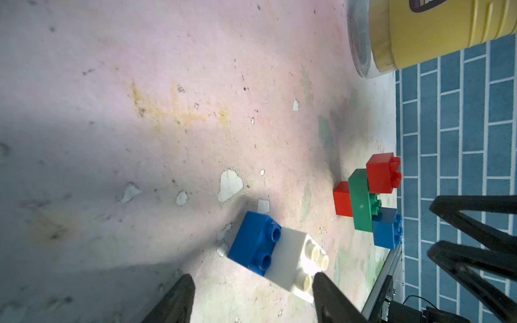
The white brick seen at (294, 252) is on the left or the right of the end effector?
Right

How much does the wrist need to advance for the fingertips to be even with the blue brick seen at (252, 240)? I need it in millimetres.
Approx. 18 mm

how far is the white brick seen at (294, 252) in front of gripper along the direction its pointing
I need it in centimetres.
Approx. 1.3 cm

